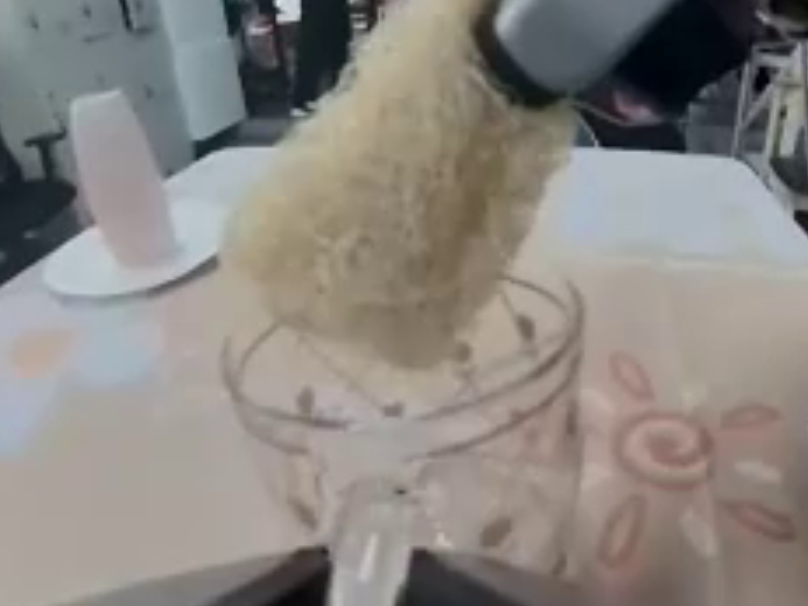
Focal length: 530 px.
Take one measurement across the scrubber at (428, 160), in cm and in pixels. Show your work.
Physical size ≈ 4.8 cm
Endpoints: (327, 95), (530, 226)
Size in pixels = √((530 − 327)² + (226 − 95)²) = 242 px
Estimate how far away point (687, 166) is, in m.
0.445
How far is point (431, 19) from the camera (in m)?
0.097
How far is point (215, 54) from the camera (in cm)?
275.3
